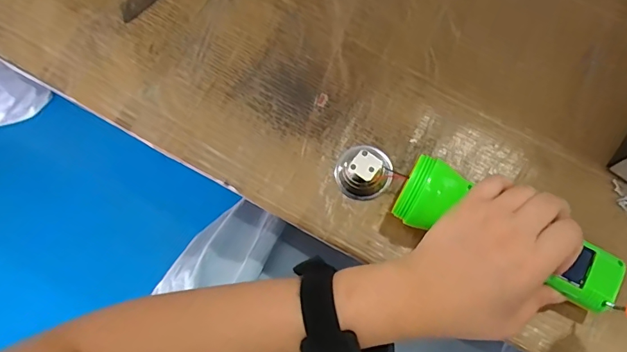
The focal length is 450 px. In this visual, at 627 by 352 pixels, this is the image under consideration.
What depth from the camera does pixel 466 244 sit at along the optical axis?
0.271 m

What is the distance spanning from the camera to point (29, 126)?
3.975 ft

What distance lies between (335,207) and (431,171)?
0.277 ft

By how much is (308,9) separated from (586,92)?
249 mm

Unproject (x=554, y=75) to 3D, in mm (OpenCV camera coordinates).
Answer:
(205, -86, 368)

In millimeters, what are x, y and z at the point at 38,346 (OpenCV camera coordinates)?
(-156, 99, 281)

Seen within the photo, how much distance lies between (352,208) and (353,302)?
94mm

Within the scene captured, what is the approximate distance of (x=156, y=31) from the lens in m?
0.417

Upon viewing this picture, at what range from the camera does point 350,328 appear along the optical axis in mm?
275

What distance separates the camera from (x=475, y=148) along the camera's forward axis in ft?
1.168

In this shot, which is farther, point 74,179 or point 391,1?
point 74,179

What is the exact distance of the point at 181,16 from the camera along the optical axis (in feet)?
1.371

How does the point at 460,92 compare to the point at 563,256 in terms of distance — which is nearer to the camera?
the point at 563,256

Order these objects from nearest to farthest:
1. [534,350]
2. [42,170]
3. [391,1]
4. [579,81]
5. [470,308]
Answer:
[470,308] → [534,350] → [579,81] → [391,1] → [42,170]

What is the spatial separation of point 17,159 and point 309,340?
1233mm

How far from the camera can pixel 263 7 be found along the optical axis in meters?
0.412

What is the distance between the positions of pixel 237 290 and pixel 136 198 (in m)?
1.128

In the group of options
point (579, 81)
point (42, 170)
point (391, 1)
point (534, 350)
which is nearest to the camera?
point (534, 350)

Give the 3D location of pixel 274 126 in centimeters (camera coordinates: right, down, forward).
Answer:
(-2.9, -3.9, 37.8)

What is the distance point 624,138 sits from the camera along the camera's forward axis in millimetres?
337

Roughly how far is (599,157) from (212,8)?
1.143 feet

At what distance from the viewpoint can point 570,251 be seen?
265 mm

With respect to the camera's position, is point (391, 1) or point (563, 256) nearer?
point (563, 256)
